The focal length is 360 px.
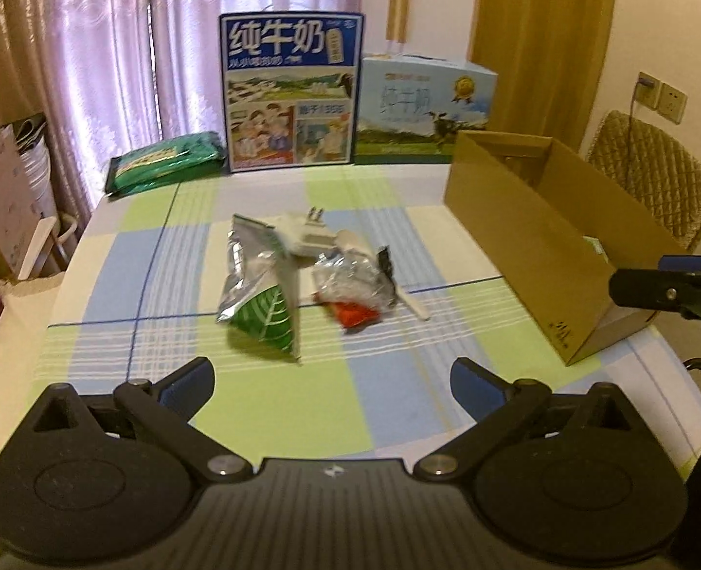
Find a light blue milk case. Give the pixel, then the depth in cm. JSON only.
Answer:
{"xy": [426, 106], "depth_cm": 59.1}

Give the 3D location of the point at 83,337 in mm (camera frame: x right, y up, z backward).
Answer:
(-296, -62, -323)

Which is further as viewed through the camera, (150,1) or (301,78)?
(150,1)

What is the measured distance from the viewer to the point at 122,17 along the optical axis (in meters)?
0.887

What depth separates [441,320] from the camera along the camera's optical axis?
39.7 centimetres

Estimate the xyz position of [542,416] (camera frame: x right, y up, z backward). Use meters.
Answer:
(0.051, -0.035, -0.082)

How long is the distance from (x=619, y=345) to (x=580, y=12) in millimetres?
875

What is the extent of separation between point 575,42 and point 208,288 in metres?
1.058

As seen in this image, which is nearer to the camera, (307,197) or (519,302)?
(519,302)

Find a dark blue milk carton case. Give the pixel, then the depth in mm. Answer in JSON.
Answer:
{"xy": [290, 92], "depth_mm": 520}

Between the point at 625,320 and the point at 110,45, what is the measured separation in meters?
1.702

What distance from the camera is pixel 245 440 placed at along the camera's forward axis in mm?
278

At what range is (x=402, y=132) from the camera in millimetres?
619

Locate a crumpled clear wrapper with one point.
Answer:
(353, 280)

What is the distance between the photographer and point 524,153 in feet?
1.767

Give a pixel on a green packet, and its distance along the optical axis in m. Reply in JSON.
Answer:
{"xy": [166, 163], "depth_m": 0.528}

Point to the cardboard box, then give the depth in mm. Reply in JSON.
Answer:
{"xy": [530, 248], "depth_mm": 392}

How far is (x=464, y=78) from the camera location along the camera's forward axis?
1.847 ft

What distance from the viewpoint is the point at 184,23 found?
1.024 m

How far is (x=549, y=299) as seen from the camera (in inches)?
14.63

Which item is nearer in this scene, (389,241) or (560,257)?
(560,257)

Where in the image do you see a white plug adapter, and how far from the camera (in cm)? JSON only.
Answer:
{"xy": [309, 233], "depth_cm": 41.7}

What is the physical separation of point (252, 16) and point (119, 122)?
1.175 m
